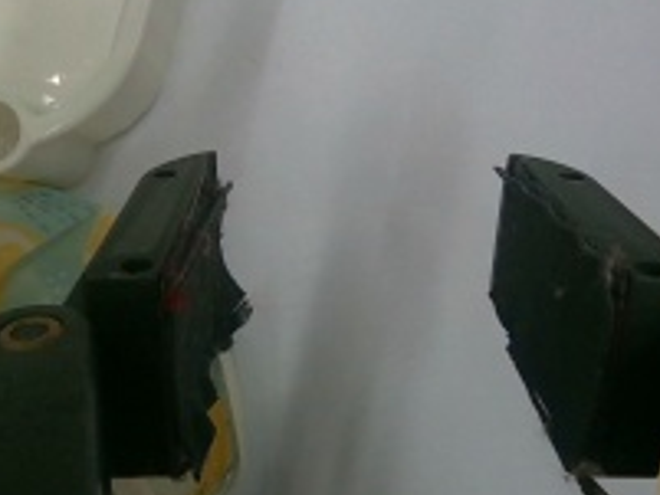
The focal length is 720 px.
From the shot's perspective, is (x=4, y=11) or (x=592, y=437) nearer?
(x=592, y=437)

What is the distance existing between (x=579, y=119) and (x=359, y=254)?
0.198 feet

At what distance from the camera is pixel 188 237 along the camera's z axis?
0.09 metres

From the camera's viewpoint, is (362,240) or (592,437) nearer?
(592,437)

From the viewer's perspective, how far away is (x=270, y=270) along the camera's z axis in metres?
0.17

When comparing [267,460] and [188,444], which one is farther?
[267,460]

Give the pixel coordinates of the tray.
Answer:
(44, 106)

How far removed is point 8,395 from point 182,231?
0.03 meters

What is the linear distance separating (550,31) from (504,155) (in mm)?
32

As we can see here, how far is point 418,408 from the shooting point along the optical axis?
16.7cm

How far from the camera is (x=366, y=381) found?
167 millimetres

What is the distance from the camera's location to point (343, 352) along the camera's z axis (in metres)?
0.17

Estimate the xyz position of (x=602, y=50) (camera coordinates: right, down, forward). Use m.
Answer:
(0.064, -0.047, 0.167)

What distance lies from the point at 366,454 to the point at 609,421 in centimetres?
9.4

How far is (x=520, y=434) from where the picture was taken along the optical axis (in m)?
0.17

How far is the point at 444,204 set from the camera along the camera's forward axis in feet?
0.55

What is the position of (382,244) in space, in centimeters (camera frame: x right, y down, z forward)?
(1.2, -0.1, 16.7)

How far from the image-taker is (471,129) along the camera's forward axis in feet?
0.55
